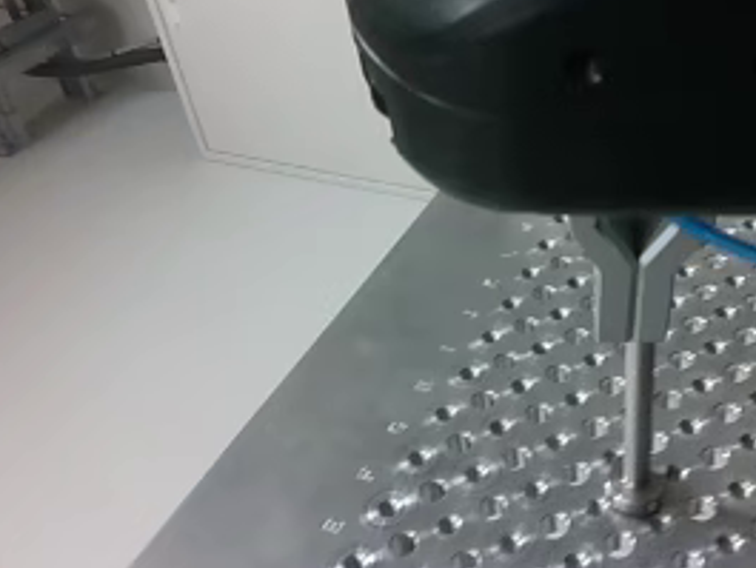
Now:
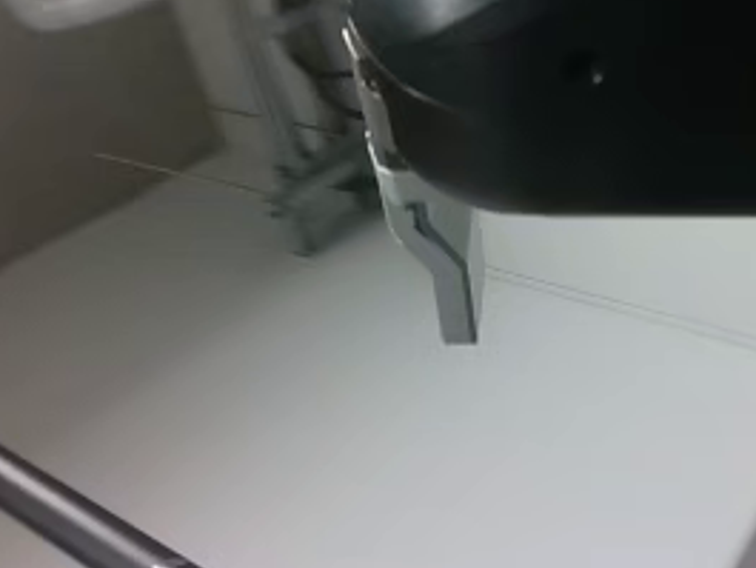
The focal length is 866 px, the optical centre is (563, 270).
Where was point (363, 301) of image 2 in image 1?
[75, 200]
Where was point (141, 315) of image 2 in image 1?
out of view
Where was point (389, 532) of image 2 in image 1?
[112, 442]
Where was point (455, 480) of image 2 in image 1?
[188, 380]
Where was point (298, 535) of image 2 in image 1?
[2, 458]
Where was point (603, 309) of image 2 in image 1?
[354, 190]
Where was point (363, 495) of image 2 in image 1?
[80, 407]
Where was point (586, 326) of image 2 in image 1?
[335, 208]
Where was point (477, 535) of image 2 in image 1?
[216, 432]
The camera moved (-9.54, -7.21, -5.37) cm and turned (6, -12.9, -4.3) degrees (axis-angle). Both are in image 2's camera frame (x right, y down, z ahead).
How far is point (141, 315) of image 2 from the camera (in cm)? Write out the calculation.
Match in image 1: out of view, so can't triangulate
Depth by eye ≈ 194.3 cm
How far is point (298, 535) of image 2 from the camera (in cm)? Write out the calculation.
Match in image 1: (2, 458)
Lens distortion: small
With the camera's turn undone = (2, 458) rotated by (-6, 12.9, 4.3) degrees = (223, 497)
Shift in x = 223 - 298 = -75 px
Pixels from centre = 223 - 563 = -340 px
Depth = (focal length · move right - pixels from centre · move ahead) / shift = (866 · (-9.54) - (-340) · (-5.37)) / (-75) = (-8261.64 - 1825.8) / (-75) = -10087.44 / (-75) = 134.5 cm
